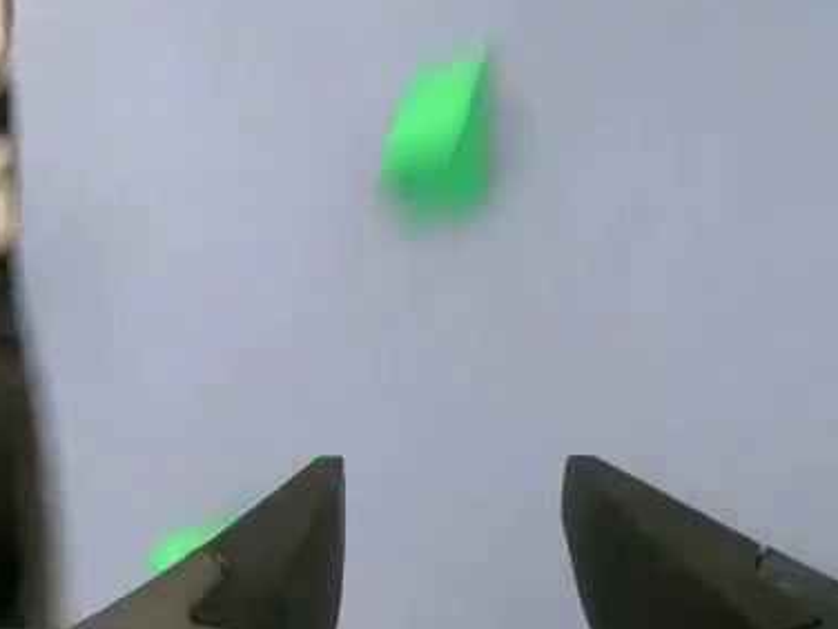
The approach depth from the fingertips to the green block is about 16.2 cm.
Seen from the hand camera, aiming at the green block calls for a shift up.
